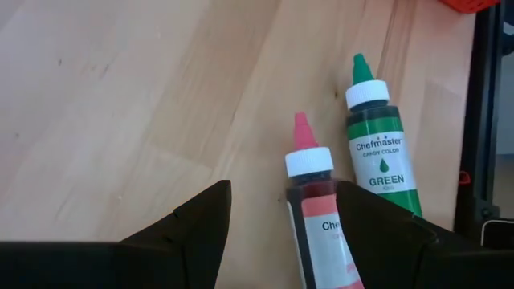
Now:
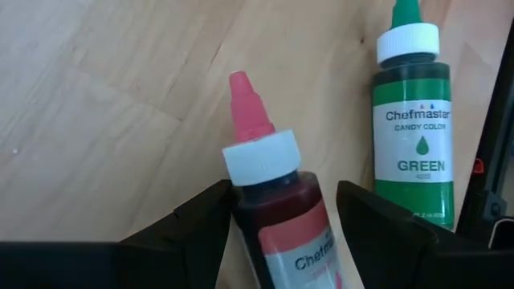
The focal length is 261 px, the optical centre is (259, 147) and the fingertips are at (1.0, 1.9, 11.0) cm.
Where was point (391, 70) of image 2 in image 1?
[357, 114]
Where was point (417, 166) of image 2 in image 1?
[382, 181]
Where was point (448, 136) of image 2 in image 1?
[403, 157]
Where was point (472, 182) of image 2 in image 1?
[461, 191]
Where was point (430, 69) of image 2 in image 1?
[383, 111]
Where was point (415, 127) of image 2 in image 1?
[376, 153]
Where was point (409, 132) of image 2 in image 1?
[373, 156]
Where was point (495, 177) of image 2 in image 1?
[483, 186]
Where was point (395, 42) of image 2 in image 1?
[356, 94]
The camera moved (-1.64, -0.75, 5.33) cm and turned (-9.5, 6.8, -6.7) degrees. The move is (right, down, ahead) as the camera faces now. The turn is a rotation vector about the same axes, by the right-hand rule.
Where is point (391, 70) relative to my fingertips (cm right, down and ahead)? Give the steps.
In image 1: (357, 114)
Lens distortion: small
With the camera's turn undone = (357, 114) rotated by (9.5, -6.8, 6.7) degrees = (331, 81)
Parallax in x = 331 - 391 = -60 px
Pixels from centre = 331 - 259 = 72 px
Depth = (focal length * move right - pixels from centre * move ahead) / parallax = (261 * (-1.64) - 72 * 5.33) / (-60) = (-428.04 - 383.76) / (-60) = -811.8 / (-60) = 13.5 cm
Right of the camera = (x - centre x) * depth / focal length = (391 - 259) * 13.5 / 261 = 6.8 cm
Down from the camera = (y - centre y) * depth / focal length = (70 - 147) * 13.5 / 261 = -4.0 cm
From the fingertips = (right, down, depth) - fingertips = (6.8, -4.0, 13.5) - (1.0, 1.9, 11.0) = (5.8, -5.9, 2.5) cm
Between the fingers? no
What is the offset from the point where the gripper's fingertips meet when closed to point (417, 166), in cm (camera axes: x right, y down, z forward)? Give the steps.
In image 1: (382, 181)
Lens distortion: small
With the camera's turn undone = (382, 181) rotated by (9.5, -6.8, 6.7) degrees = (343, 149)
Parallax in x = 343 - 417 = -74 px
Pixels from centre = 343 - 259 = 84 px
Depth = (focal length * move right - pixels from centre * move ahead) / parallax = (261 * (-1.64) - 84 * 5.33) / (-74) = (-428.04 - 447.72) / (-74) = -875.76 / (-74) = 11.8 cm
Right of the camera = (x - centre x) * depth / focal length = (417 - 259) * 11.8 / 261 = 7.1 cm
Down from the camera = (y - centre y) * depth / focal length = (166 - 147) * 11.8 / 261 = 0.9 cm
From the fingertips = (right, down, depth) - fingertips = (7.1, 0.9, 11.8) - (1.0, 1.9, 11.0) = (6.1, -1.0, 0.8) cm
Between the fingers? no
